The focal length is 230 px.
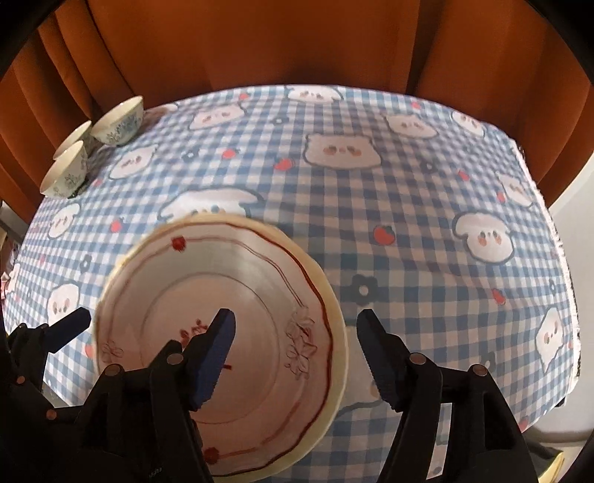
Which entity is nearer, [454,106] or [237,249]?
[237,249]

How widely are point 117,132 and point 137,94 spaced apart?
181 millimetres

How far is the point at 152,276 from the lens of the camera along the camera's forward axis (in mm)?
154

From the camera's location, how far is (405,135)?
0.296 meters

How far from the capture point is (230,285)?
0.160 m

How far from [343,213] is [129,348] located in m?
0.231

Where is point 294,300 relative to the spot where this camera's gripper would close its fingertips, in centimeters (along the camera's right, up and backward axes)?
(-0.2, 0.9, -0.8)

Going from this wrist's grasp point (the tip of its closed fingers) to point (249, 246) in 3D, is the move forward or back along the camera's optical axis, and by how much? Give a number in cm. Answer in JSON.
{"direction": "forward", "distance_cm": 2.4}

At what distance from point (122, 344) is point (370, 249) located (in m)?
0.230

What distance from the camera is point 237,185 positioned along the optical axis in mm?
247

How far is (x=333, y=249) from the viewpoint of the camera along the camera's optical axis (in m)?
0.206

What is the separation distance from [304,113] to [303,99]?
57mm

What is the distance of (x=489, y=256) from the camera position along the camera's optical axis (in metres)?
0.199

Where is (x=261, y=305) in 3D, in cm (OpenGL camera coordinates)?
(-2.3, -3.4, -15.1)

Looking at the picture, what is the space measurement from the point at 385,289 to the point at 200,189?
8.97 inches

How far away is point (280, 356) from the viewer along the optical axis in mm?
134

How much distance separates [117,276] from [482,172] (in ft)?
1.618

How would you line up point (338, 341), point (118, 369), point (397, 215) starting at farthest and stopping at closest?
1. point (397, 215)
2. point (338, 341)
3. point (118, 369)

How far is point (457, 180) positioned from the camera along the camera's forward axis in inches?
9.91

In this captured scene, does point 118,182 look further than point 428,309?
Yes

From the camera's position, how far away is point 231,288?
0.160 m

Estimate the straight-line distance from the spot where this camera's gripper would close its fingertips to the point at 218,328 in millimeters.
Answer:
50

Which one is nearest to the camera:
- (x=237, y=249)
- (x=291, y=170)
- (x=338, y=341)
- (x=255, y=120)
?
(x=338, y=341)

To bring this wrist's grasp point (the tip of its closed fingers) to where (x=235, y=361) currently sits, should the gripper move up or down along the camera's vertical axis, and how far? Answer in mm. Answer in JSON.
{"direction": "down", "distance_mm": 36}

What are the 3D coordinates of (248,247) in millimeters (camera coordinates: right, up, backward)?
(-31, 5, -153)

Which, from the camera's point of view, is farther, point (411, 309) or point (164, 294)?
point (411, 309)

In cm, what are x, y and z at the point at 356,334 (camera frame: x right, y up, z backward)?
(4.9, -6.4, -17.3)
